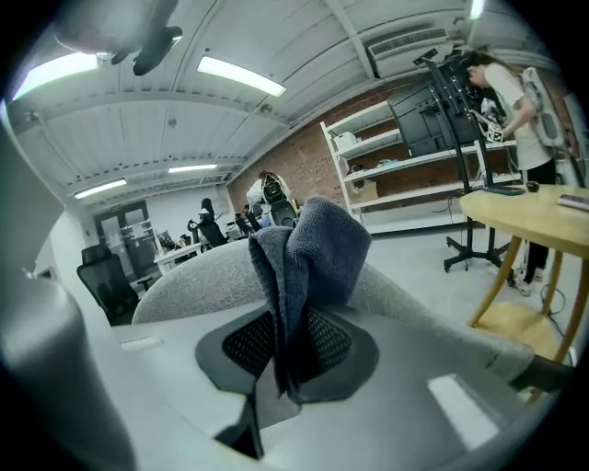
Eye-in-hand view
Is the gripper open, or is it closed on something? Closed on something
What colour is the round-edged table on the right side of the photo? The table is a yellowish, light wood colour.
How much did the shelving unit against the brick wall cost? The photo can't show what the shelving unit cost, so I can't tell.
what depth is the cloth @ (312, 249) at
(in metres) Approximately 0.085 m.
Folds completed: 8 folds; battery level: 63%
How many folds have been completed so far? 8 folds
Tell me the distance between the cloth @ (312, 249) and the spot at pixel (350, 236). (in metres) Approximately 0.031 m.
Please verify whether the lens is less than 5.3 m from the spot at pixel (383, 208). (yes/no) Yes.
